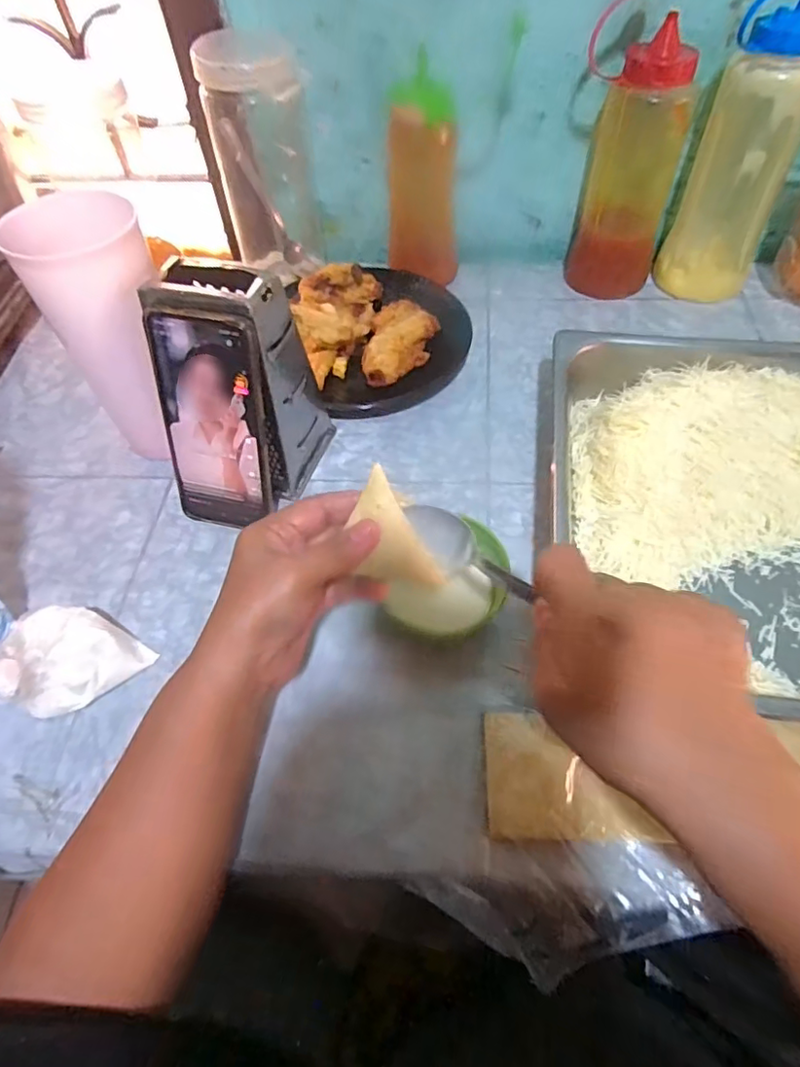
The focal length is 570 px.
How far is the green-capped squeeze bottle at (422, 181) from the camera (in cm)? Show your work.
Edges: (420, 47), (422, 276)
Actual span across the line of sight ~ 23.5 cm
Span in the image = sqrt((422 - 420)**2 + (276 - 47)**2) = 229 px
Depth = focal length * actual span / span in the image = 570 * 23.5 / 229 = 58.5 cm
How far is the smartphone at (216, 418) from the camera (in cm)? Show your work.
Edges: (190, 287), (239, 527)
Actual span across the line of sight ~ 17.7 cm
Span in the image = sqrt((239 - 190)**2 + (527 - 287)**2) = 245 px
Depth = focal length * actual span / span in the image = 570 * 17.7 / 245 = 41.2 cm
